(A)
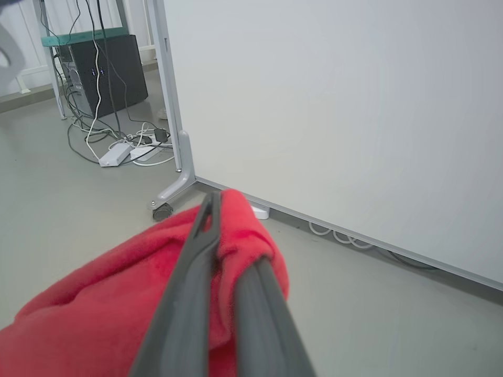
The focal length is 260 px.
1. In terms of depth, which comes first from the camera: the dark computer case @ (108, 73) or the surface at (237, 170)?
It looks like the surface at (237, 170) is nearer.
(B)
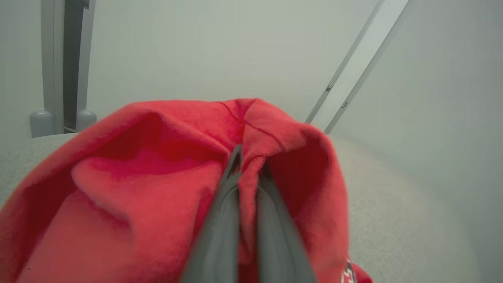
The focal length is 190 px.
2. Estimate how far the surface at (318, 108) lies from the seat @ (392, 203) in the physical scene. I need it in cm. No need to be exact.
Straight line: 82 cm.
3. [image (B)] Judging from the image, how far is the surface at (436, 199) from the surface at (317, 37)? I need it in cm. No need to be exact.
It comes to 72 cm.
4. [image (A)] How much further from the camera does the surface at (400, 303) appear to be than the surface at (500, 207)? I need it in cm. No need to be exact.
11 cm behind.
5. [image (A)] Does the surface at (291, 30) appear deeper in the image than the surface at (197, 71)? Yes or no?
no
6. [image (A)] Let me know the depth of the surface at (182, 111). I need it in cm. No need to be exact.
It's about 76 cm away.
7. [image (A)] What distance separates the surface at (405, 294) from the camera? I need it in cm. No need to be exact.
About 61 cm.
